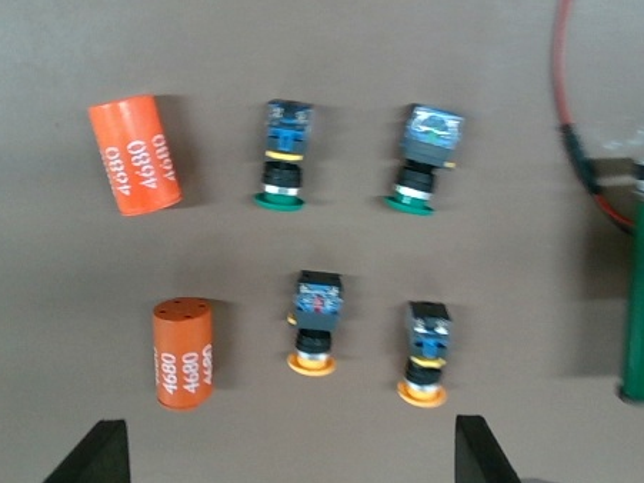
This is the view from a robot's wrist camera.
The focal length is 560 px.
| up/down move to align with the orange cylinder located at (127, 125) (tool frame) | up 11 cm |
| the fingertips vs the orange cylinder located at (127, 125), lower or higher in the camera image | lower |
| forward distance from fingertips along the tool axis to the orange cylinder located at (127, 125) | 23 cm |
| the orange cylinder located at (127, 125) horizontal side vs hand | left |
